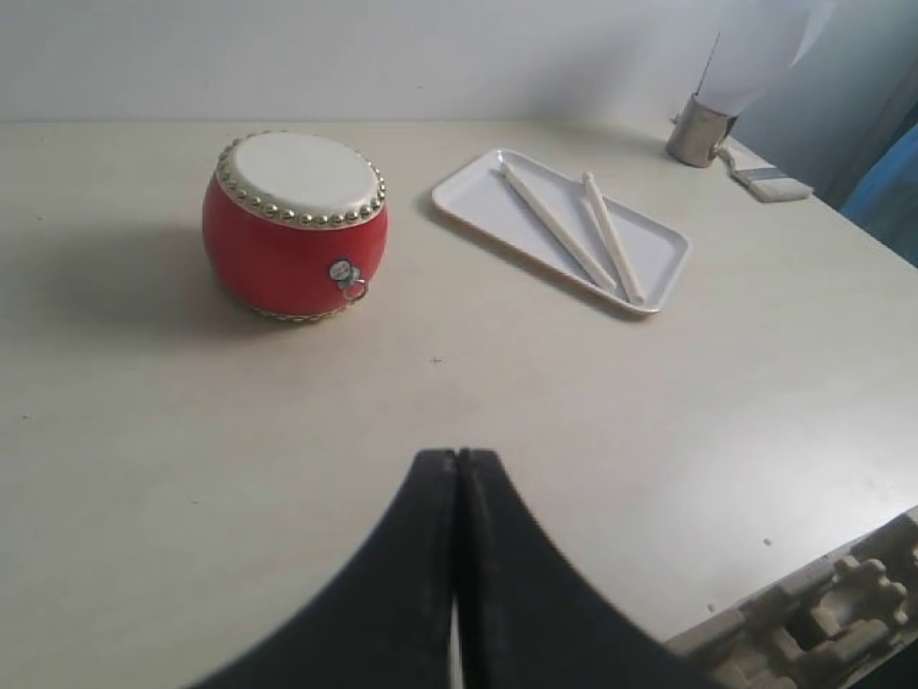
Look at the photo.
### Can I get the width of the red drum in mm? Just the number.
129

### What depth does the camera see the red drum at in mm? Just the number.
468

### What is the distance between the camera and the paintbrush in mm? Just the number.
964

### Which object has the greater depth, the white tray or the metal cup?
metal cup

